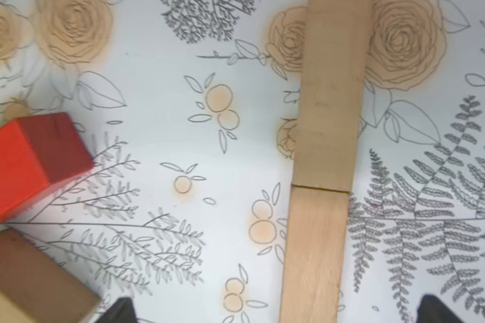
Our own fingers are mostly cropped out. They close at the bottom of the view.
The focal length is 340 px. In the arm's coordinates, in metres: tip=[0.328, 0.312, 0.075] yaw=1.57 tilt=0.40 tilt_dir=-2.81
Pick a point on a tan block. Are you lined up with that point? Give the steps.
Tan block: pixel (319, 208)
Going straight down, the gripper lands at: (290, 240)
Gap right in the image ≈ 0.012 m
Gap up in the image ≈ 0.013 m
Image right, in the arm's axes = (cos(yaw), sin(yaw)) = (cos(1.57), sin(1.57)) = (0.001, 1.000)
Image up, in the arm's axes = (-sin(yaw), cos(yaw)) = (-1.000, 0.001)
Move = gap right × image right + gap up × image up = 0.012 × (0.001, 1.000) + 0.013 × (-1.000, 0.001) = (-0.013, 0.012) m
Target = tip + move = (0.328, 0.312) + (-0.013, 0.012) = (0.315, 0.324) m
Distance to move = √((-0.013)² + 0.012²) = 0.018 m
Lined up (within 0.02 m)? 0.018 < 0.02, so yes
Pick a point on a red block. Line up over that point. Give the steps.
Red block: pixel (33, 153)
Going straight down, the gripper lands at: (290, 240)
Gap right in the image ≈ -0.102 m
Gap up in the image ≈ 0.034 m
Image right, in the arm's axes = (cos(yaw), sin(yaw)) = (cos(1.57), sin(1.57)) = (0.001, 1.000)
Image up, in the arm's axes = (-sin(yaw), cos(yaw)) = (-1.000, 0.001)
Move = gap right × image right + gap up × image up = -0.102 × (0.001, 1.000) + 0.034 × (-1.000, 0.001) = (-0.034, -0.102) m
Target = tip + move = (0.328, 0.312) + (-0.034, -0.102) = (0.294, 0.210) m
Distance to move = √((-0.034)² + (-0.102)²) = 0.108 m
Lined up before the move (within 0.02 m)? 0.108 ≥ 0.02, so no
